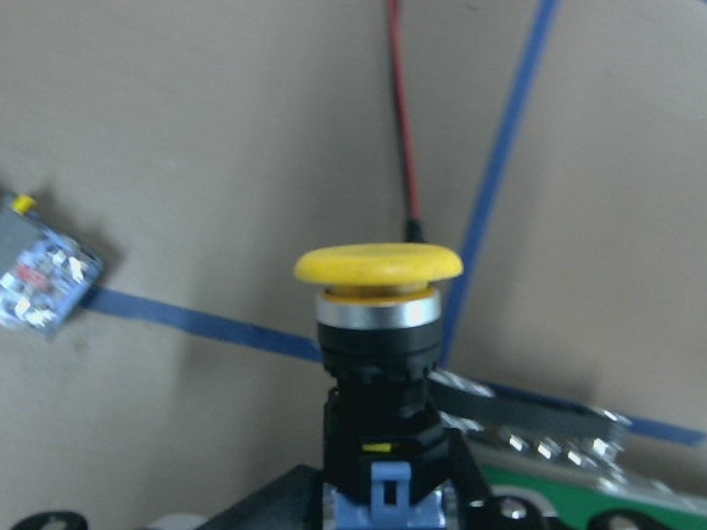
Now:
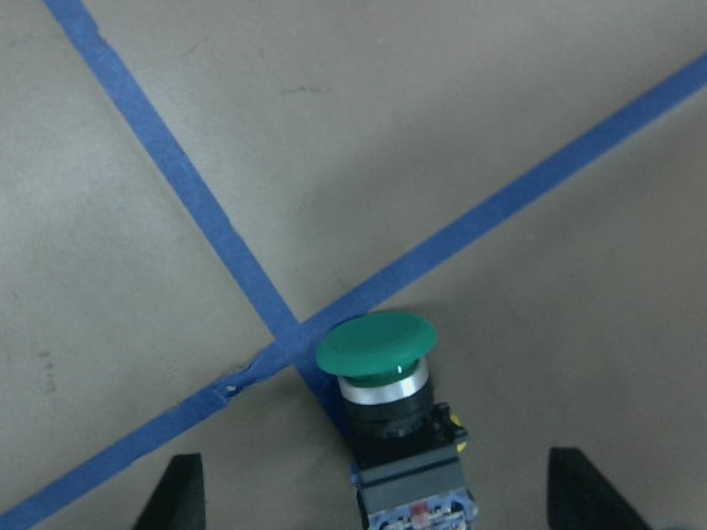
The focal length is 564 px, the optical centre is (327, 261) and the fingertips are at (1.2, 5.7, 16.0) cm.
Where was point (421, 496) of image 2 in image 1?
[11, 260]
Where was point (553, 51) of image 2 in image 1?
out of view
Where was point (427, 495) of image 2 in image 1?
[15, 257]
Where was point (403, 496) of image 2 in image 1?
out of view
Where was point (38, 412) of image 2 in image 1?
out of view
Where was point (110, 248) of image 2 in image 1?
out of view
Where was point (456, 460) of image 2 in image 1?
[17, 215]
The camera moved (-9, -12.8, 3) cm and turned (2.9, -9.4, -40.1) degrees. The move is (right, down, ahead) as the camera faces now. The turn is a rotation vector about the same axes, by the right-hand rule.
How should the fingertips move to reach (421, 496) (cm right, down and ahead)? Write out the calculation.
In image 1: (11, 260)
Lens distortion: small
Without the rotation = (11, 260) rotated by (-2.9, 9.4, 40.1) degrees = (177, 127)
Parallax in y = 127 − 496 = -369 px
Pixels from centre = 127 − 261 = -134 px
Depth = (focal length × move down − pixels from centre × move ahead) / parallax = (564 × (-12.8) − (-134) × 3) / (-369) = (-7219.2 − (-402)) / (-369) = -6817.2 / (-369) = 18.5 cm
Right of the camera = (x − centre x) × depth / focal length = (421 − 327) × 18.5 / 564 = 3.1 cm
Down from the camera = (y − centre y) × depth / focal length = (496 − 261) × 18.5 / 564 = 7.7 cm
Offset = (right, down, depth) − fingertips = (3.1, 7.7, 18.5) − (1.2, 5.7, 16.0) = (1.9, 2.0, 2.5) cm
Between the fingers? no
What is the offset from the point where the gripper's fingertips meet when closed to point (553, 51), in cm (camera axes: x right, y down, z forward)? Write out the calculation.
In image 1: out of view, so can't triangulate
Depth by eye ≈ 19.1 cm
Right of the camera = (x − centre x) × depth / focal length = (553 − 327) × 19.1 / 564 = 7.7 cm
Down from the camera = (y − centre y) × depth / focal length = (51 − 261) × 19.1 / 564 = -7.1 cm
Offset = (right, down, depth) − fingertips = (7.7, -7.1, 19.1) − (1.2, 5.7, 16.0) = (6.5, -12.8, 3.1) cm
Between the fingers? no
